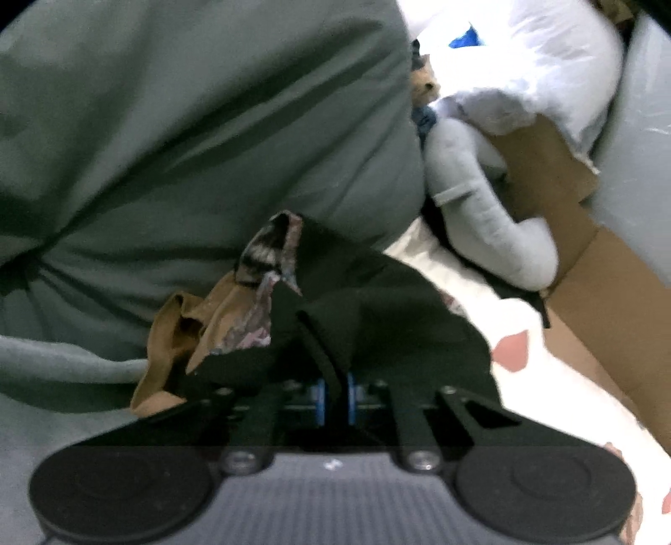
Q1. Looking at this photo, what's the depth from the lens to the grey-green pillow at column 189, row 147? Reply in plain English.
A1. The distance from the camera to the grey-green pillow at column 189, row 147 is 20.1 cm.

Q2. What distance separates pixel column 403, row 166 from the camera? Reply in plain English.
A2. The distance from the camera to pixel column 403, row 166 is 33.6 cm.

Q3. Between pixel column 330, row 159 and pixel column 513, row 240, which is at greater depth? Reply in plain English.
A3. Of pixel column 330, row 159 and pixel column 513, row 240, the more remote from the camera is pixel column 513, row 240.

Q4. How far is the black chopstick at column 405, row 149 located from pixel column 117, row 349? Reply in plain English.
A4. I can't spot any black chopstick.

